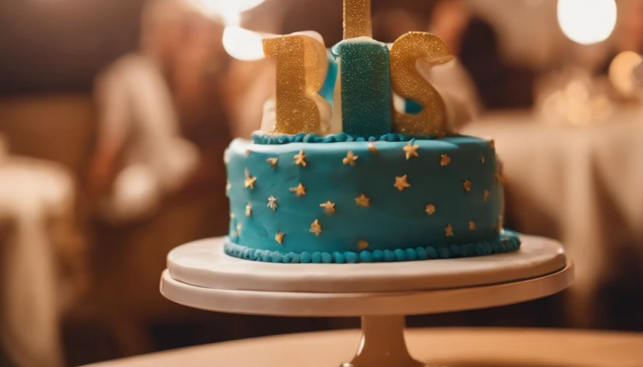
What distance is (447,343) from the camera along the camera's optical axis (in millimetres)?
2428

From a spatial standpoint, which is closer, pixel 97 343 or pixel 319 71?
pixel 319 71

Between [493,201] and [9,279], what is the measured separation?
2063 millimetres

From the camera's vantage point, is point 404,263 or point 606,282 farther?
point 606,282

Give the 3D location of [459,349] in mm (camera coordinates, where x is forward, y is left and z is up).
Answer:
(2357, -323, -389)

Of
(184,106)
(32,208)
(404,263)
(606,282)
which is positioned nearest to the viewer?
(404,263)

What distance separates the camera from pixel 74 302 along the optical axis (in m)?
4.67

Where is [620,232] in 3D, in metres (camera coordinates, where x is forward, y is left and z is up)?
(3.99, -1.19, -0.19)

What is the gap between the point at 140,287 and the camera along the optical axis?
15.4 ft

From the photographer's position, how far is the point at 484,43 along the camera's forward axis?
5.56m

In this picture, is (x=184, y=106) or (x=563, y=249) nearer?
(x=563, y=249)

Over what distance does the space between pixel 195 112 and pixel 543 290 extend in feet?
11.4

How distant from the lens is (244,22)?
5325mm

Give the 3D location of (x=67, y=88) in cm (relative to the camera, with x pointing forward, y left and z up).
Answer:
(503, 125, 47)

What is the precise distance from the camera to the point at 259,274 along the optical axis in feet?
5.59

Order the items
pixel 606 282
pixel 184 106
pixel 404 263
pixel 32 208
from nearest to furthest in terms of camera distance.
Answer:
pixel 404 263 → pixel 32 208 → pixel 606 282 → pixel 184 106

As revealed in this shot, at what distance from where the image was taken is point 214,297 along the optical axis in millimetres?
1717

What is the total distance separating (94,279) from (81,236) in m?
0.24

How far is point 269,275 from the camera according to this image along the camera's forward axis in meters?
1.69

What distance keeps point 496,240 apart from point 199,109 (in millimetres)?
3265

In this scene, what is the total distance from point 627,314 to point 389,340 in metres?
2.60

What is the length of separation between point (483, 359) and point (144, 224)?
2.85m

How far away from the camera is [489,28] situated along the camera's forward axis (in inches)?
221
